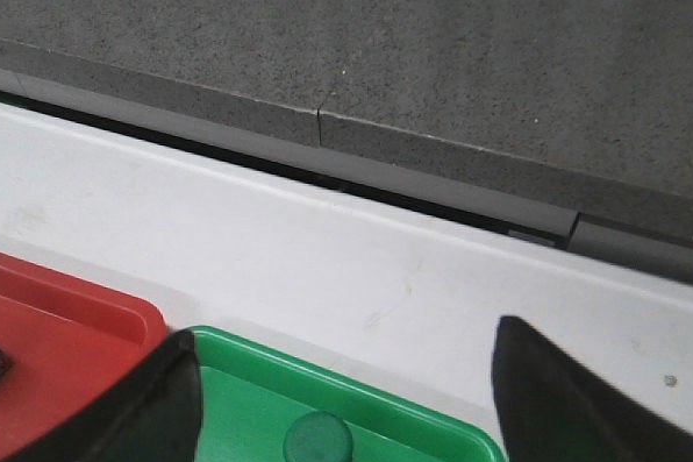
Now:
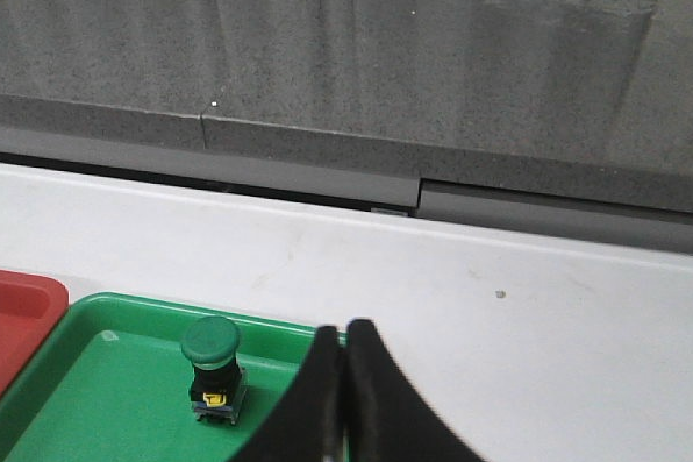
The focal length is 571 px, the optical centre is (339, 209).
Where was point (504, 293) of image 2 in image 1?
[675, 380]
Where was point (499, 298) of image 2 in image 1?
[669, 386]
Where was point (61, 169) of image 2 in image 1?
[163, 140]
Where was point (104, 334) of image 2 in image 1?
[199, 370]
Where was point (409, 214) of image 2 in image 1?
[557, 245]
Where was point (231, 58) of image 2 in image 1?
[356, 23]
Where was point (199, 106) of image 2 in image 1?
[317, 96]
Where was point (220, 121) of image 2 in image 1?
[340, 119]
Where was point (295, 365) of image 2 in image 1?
[407, 449]
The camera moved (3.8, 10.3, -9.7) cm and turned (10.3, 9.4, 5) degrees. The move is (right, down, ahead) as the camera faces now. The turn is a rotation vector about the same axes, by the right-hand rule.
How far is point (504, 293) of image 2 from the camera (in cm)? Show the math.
Same point in image 1: (675, 380)
Lens distortion: small
Corrected for the turn = (675, 380) rotated by (-10.3, -9.4, -5) degrees = (593, 453)
Shift in y = 453 - 293 = 160 px
Pixels from centre = 453 - 209 = 244 px
Depth = (focal length * move down - pixels from centre * move ahead) / shift = (571 * 10.3 - 244 * (-9.7)) / 160 = (5881.3 - (-2366.8)) / 160 = 8248.1 / 160 = 51.6 cm
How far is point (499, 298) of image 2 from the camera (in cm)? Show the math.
Same point in image 1: (669, 386)
Lens distortion: small
Corrected for the turn = (669, 386) rotated by (-10.3, -9.4, -5) degrees = (589, 460)
Shift in y = 460 - 298 = 162 px
Pixels from centre = 460 - 209 = 251 px
Depth = (focal length * move down - pixels from centre * move ahead) / shift = (571 * 10.3 - 251 * (-9.7)) / 162 = (5881.3 - (-2434.7)) / 162 = 8316 / 162 = 51.3 cm
